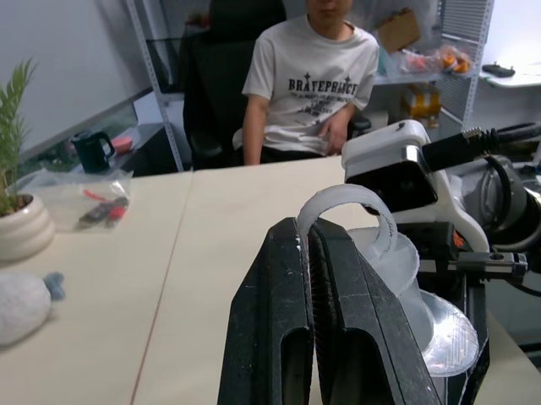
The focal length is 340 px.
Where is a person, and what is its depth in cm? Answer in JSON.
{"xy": [313, 75], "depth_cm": 105.6}
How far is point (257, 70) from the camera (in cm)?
104.5
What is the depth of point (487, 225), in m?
0.254
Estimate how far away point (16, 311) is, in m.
0.357
